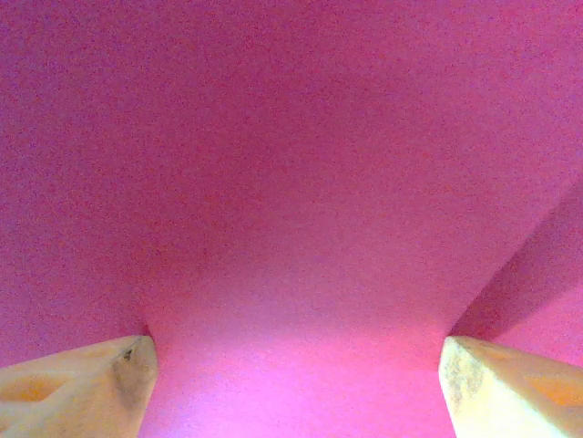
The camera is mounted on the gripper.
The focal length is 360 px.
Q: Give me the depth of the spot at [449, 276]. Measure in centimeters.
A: 8.4
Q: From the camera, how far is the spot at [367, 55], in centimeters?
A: 6.5
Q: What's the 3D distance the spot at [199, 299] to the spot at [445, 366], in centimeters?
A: 6.5
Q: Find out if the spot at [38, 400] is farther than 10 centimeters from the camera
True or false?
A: False.
